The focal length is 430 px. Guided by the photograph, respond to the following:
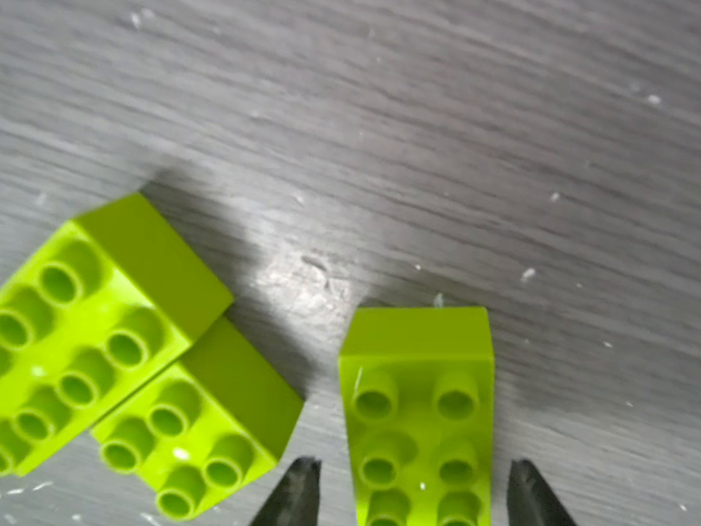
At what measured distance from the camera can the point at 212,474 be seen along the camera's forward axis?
0.343 feet

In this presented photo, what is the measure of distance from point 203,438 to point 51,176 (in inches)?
2.56

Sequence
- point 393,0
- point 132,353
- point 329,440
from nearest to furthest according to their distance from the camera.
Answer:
point 393,0 → point 132,353 → point 329,440

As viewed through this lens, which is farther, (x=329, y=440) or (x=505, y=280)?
(x=329, y=440)

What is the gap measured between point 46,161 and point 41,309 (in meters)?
0.032

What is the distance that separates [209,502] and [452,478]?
0.057 m

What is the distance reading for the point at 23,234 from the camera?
11.9 centimetres

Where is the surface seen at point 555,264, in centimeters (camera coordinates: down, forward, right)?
(0.0, 8.9, 4.6)

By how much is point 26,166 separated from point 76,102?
0.021 metres

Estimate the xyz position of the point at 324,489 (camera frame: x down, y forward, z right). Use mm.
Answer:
(60, 129, -6)

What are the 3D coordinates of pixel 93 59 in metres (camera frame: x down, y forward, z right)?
(-0.039, 0.097, -0.051)

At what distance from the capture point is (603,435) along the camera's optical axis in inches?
4.02

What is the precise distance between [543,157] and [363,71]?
40mm

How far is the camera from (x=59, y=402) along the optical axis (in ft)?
0.356

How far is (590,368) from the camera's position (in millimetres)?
96

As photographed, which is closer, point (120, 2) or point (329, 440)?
point (120, 2)

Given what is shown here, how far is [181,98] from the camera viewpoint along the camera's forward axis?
0.313 ft

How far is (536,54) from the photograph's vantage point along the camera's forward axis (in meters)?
0.074

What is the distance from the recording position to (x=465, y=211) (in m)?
0.089

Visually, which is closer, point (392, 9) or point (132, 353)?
point (392, 9)

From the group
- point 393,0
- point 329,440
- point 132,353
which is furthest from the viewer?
point 329,440

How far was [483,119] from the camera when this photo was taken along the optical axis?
81mm
